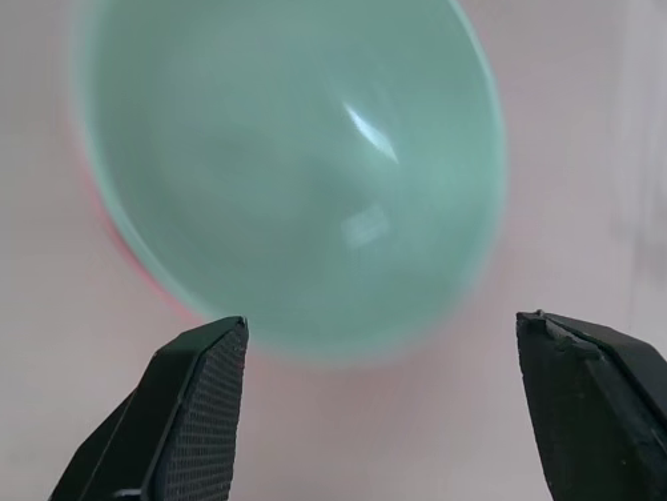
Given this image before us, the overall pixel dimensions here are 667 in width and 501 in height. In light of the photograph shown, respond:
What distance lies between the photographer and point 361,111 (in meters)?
0.207

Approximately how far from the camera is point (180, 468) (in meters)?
0.064

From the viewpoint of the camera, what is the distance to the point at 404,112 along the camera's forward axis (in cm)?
21.1

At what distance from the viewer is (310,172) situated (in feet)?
0.658

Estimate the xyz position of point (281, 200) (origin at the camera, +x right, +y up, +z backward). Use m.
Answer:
(-0.019, 0.018, -0.196)

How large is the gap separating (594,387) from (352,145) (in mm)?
152

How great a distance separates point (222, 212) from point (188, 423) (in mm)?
123

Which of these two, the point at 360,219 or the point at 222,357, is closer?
the point at 222,357

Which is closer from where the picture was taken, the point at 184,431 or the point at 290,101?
the point at 184,431

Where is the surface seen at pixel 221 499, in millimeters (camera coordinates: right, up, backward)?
(-18, -39, -81)

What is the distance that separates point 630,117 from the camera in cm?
34.4

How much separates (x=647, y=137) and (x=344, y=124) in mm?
254

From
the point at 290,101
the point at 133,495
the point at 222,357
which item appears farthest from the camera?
the point at 290,101

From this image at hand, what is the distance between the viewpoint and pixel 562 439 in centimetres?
8.0

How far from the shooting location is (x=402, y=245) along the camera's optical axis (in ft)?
0.688

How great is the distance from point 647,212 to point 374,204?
0.777 feet

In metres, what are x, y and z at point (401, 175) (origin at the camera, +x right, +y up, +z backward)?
(0.027, 0.030, -0.213)

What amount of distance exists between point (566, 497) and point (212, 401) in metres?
0.056

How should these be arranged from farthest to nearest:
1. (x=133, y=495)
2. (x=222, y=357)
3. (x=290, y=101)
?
(x=290, y=101) > (x=222, y=357) > (x=133, y=495)

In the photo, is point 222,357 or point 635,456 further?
point 222,357

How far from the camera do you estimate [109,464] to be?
0.060m

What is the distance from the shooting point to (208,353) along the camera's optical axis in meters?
0.078

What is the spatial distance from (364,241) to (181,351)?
0.437ft
